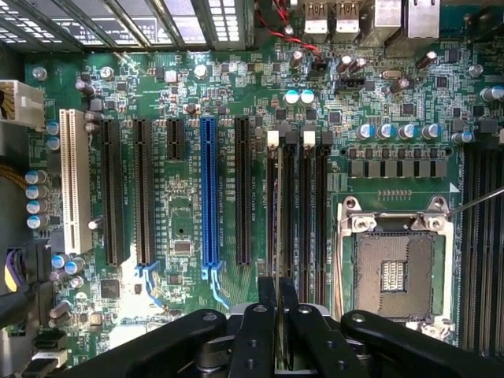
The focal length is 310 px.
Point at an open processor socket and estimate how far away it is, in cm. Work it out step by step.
Position in the image: (394, 276)
Edge pixels: (337, 257), (452, 260)
Apparent size = √((452 − 337)² + (260 − 257)²) = 115 px
True size ≈ 7.5 cm
Depth = focal length × true size / apparent size = 310 × 7.5 / 115 = 20.2 cm
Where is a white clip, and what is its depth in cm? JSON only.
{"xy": [273, 138], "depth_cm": 17.6}
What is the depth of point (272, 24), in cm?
18.0
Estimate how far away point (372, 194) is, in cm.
19.5
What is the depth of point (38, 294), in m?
0.183
